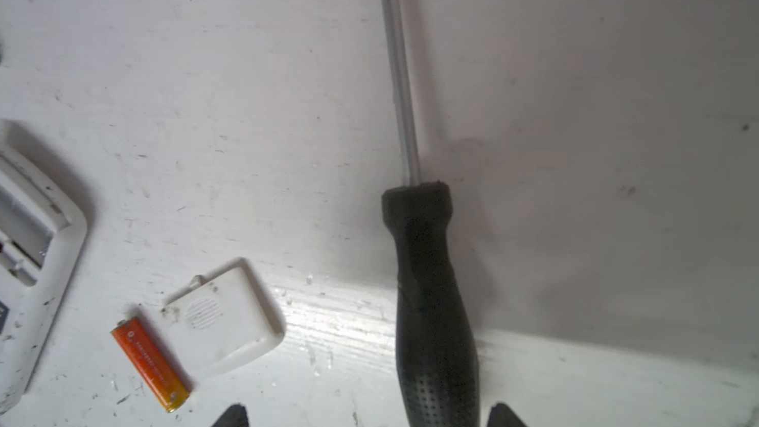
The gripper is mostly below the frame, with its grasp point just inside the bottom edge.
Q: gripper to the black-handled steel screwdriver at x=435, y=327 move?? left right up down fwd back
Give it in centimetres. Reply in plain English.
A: That's 2.1 cm to the right, 1.6 cm up and 1.6 cm forward.
